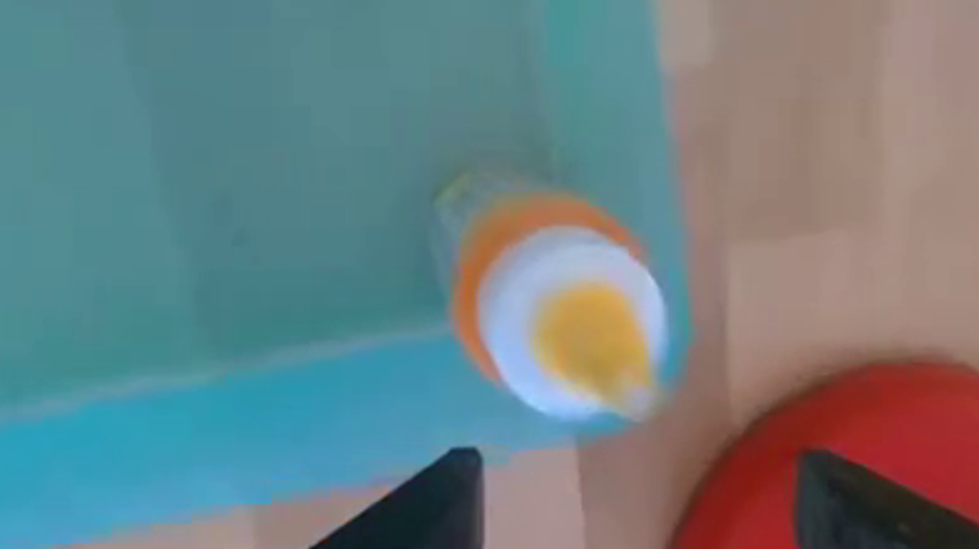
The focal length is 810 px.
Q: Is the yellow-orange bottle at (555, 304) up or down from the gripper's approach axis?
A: up
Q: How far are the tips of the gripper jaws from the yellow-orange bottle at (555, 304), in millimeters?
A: 28
